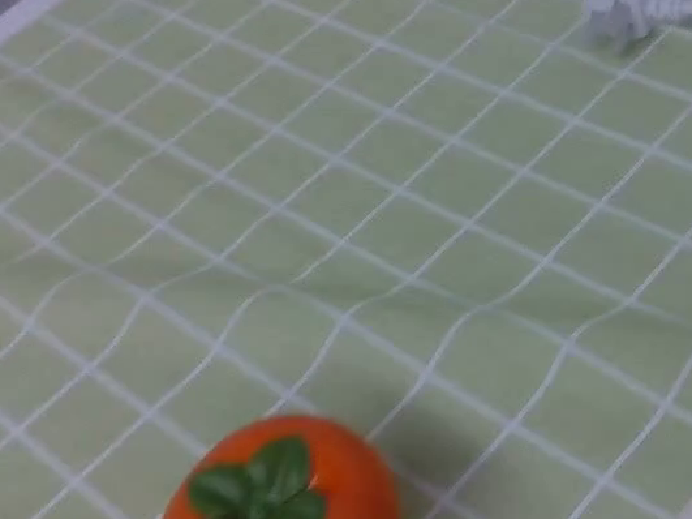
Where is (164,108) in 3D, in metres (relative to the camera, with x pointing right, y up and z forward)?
(-0.104, 0.088, 0.743)

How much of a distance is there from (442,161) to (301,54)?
0.519 ft

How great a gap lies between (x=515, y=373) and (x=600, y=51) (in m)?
0.231

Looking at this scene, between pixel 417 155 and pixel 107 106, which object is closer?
pixel 417 155

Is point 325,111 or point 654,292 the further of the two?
point 325,111

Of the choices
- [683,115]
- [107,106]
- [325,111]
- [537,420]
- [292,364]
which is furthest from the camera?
[107,106]

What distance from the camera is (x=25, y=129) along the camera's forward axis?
0.776m

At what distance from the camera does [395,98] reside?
2.210ft

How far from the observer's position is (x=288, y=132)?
2.241ft

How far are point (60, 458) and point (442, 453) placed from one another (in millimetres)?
179

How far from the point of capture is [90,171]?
0.717 m

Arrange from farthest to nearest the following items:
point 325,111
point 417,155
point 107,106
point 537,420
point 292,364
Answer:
1. point 107,106
2. point 325,111
3. point 417,155
4. point 292,364
5. point 537,420

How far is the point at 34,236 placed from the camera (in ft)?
2.256

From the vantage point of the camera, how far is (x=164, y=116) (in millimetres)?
736

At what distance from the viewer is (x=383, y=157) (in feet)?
2.094

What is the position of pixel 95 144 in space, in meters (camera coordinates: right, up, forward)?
(-0.142, 0.066, 0.737)

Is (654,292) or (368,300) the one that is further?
(368,300)

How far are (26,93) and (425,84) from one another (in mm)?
276

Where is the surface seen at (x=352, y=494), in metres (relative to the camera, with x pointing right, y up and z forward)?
(0.002, -0.083, 0.418)

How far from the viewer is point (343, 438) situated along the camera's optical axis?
0.438 m

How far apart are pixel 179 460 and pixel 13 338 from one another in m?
0.143

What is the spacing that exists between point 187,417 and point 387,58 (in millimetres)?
265

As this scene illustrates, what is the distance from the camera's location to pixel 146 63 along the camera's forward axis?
0.788 meters
